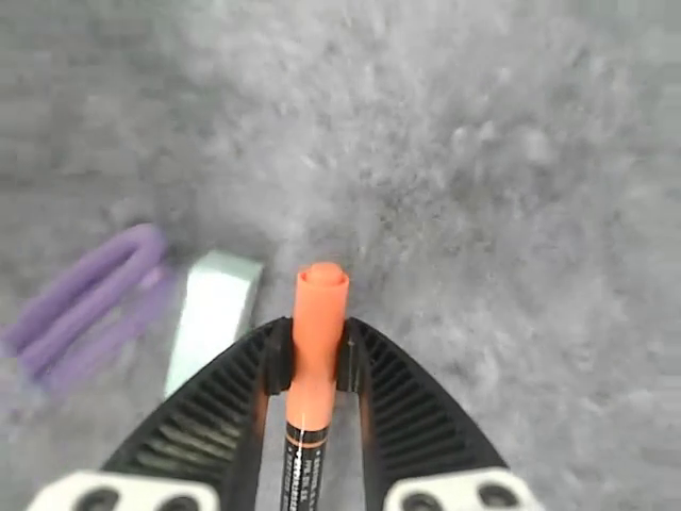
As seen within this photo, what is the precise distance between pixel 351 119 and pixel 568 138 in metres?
0.054

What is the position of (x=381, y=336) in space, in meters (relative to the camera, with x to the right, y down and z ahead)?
(0.008, 0.020, 0.118)

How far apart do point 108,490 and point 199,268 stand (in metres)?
0.061

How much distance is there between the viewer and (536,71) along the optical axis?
115 millimetres

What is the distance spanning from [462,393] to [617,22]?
4.17 inches

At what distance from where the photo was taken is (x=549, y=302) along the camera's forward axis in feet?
0.446

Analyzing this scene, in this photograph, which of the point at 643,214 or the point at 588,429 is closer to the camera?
the point at 643,214

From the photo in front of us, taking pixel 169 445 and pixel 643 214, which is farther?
pixel 643 214

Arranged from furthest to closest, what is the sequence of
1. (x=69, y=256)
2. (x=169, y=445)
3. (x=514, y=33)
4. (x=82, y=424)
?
(x=82, y=424) > (x=69, y=256) > (x=514, y=33) > (x=169, y=445)

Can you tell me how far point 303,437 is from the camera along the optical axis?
4.98 inches

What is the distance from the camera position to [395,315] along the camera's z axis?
0.140 metres

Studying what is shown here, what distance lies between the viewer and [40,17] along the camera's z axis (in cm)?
11.5

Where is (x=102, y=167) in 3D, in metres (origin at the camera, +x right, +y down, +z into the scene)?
(-0.066, -0.024, 0.128)

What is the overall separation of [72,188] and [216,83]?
0.050m

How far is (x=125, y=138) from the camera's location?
0.125 m

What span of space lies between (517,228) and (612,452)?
83 millimetres

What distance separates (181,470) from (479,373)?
0.094m

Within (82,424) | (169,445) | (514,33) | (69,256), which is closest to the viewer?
(169,445)

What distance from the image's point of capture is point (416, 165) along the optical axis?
12.4 centimetres

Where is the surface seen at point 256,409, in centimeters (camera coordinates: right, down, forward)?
(-1.9, 3.1, 9.6)

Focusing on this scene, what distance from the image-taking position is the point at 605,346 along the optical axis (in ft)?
0.459

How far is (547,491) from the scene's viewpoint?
159 mm
